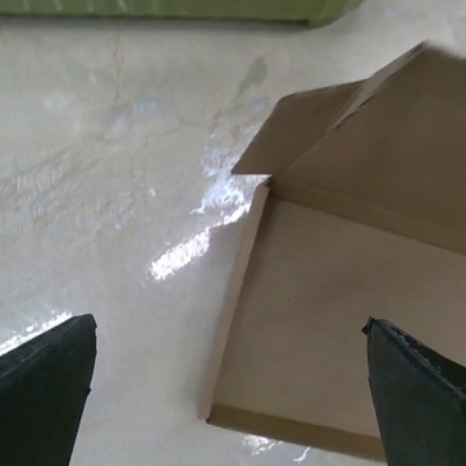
Is the gripper going to be short of the box located at column 443, row 195 even after moving 15 cm in the direction it points? Answer yes or no.
no

Based on this wrist cam shot, is the box located at column 443, row 195 left of where the TCP is now? Answer yes or no.
no

